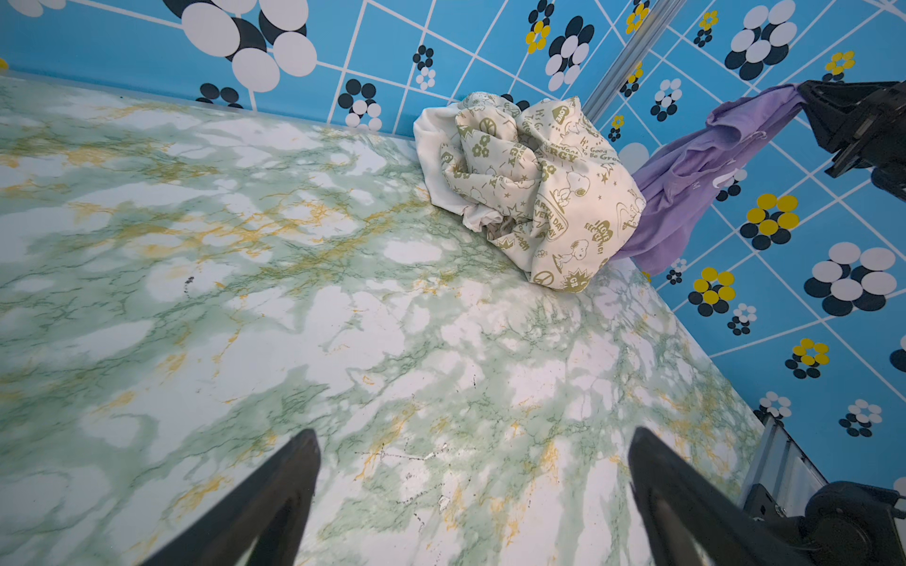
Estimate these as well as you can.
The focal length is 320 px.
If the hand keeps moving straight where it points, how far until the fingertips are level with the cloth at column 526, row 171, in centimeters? Looks like 38.7 centimeters.
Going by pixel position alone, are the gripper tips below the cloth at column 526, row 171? Yes.
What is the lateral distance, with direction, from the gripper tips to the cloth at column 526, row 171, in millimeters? Best guess: 81 millimeters to the right.
